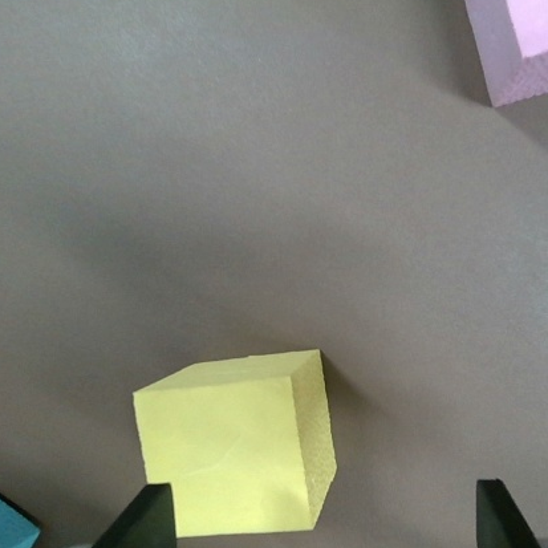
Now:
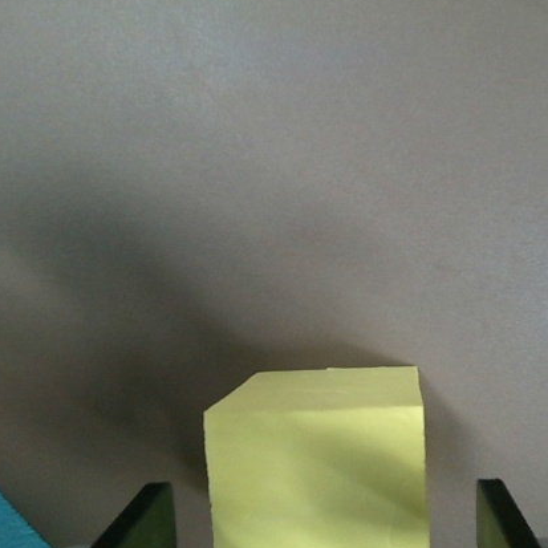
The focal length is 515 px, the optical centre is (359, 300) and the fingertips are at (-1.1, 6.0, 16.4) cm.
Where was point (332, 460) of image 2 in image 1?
[229, 422]
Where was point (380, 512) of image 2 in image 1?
[268, 460]
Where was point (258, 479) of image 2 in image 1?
[176, 440]
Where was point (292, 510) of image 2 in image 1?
[204, 462]
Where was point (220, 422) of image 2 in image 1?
[145, 399]
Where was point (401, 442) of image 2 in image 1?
[277, 405]
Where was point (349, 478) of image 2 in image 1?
[243, 435]
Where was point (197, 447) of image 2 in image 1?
[133, 421]
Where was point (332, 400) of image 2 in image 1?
[232, 377]
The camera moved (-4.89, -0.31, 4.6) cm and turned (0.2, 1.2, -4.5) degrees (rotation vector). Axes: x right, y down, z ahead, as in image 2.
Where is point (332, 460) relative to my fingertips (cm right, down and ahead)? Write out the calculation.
Match in image 1: (229, 422)
Lens distortion: small
Corrected for the turn = (229, 422) rotated by (-0.2, -1.2, 4.5) degrees = (208, 414)
Parallax in x = 208 - 332 = -124 px
Pixels from centre = 208 - 359 = -151 px
Depth = (focal length · move right - pixels from centre · move ahead) / parallax = (515 · (-4.89) - (-151) · 4.6) / (-124) = (-2518.35 - (-694.6)) / (-124) = -1823.75 / (-124) = 14.7 cm
Right of the camera = (x - centre x) · depth / focal length = (332 - 359) · 14.7 / 515 = -0.8 cm
Down from the camera = (y - centre y) · depth / focal length = (460 - 300) · 14.7 / 515 = 4.6 cm
From the fingertips = (right, down, depth) - fingertips = (-0.8, 4.6, 14.7) - (-1.1, 6.0, 16.4) = (0.3, -1.4, -1.7) cm
Between the fingers? maybe
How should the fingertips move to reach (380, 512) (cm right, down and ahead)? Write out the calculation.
Match in image 1: (268, 460)
Lens distortion: small
Corrected for the turn = (268, 460) rotated by (-0.2, -1.2, 4.5) degrees = (244, 455)
Parallax in x = 244 - 380 = -136 px
Pixels from centre = 244 - 359 = -115 px
Depth = (focal length · move right - pixels from centre · move ahead) / parallax = (515 · (-4.89) - (-115) · 4.6) / (-136) = (-2518.35 - (-529)) / (-136) = -1989.35 / (-136) = 14.6 cm
Right of the camera = (x - centre x) · depth / focal length = (380 - 359) · 14.6 / 515 = 0.6 cm
Down from the camera = (y - centre y) · depth / focal length = (512 - 300) · 14.6 / 515 = 6.0 cm
From the fingertips = (right, down, depth) - fingertips = (0.6, 6.0, 14.6) - (-1.1, 6.0, 16.4) = (1.7, 0.0, -1.8) cm
Between the fingers? yes
